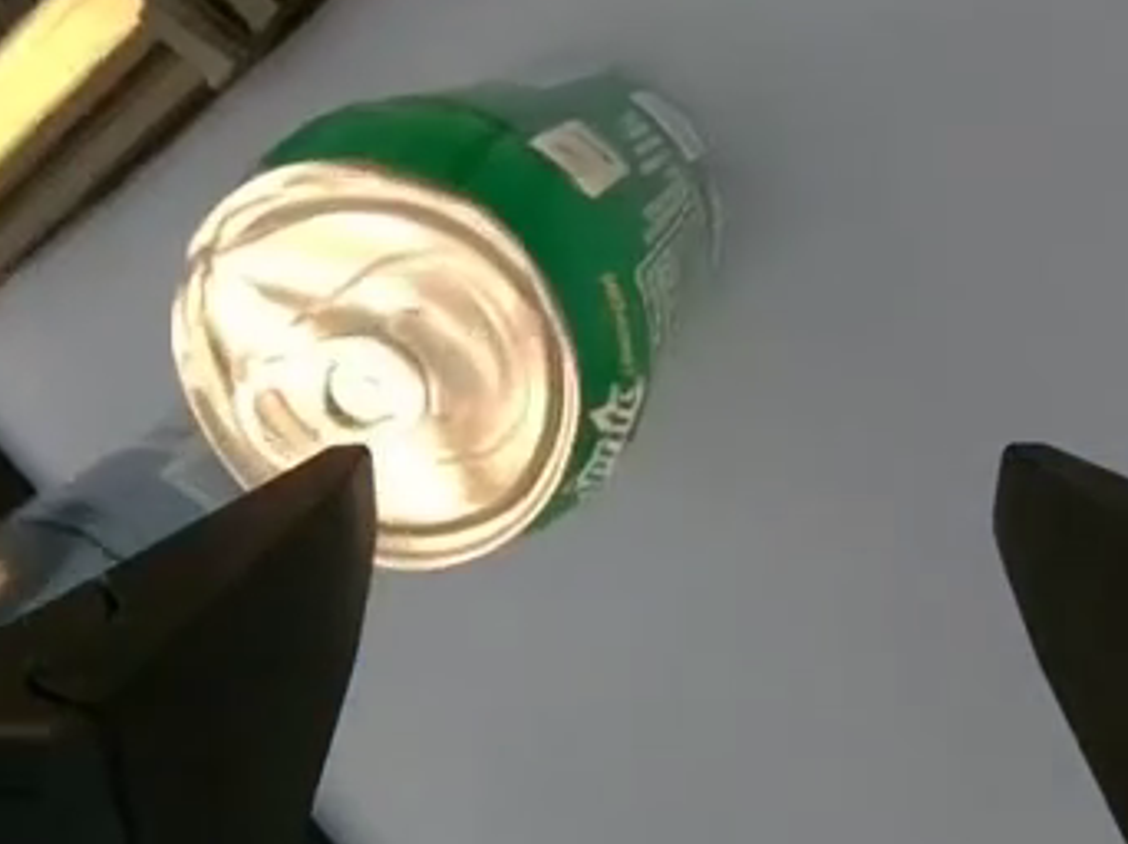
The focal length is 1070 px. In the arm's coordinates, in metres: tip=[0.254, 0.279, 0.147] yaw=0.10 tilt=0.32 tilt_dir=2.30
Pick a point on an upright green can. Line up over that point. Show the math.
Upright green can: at (446, 331)
Spot straight below the gripper: (749, 337)
Gap right in the picture ≈ -0.030 m
Gap up in the picture ≈ 0.015 m
Picture right, in the arm's axes = (cos(yaw), sin(yaw)) = (cos(0.10), sin(0.10)) = (0.995, 0.100)
Picture up, in the arm's axes = (-sin(yaw), cos(yaw)) = (-0.100, 0.995)
Move = gap right * picture right + gap up * picture up = -0.030 * (0.995, 0.100) + 0.015 * (-0.100, 0.995) = (-0.031, 0.012) m
Goal = tip + move = (0.254, 0.279) + (-0.031, 0.012) = (0.223, 0.291) m
Distance to move = sqrt((-0.031)^2 + 0.012^2) = 0.033 m
Lined up before the move (within 0.02 m)? 0.033 >= 0.02, so no
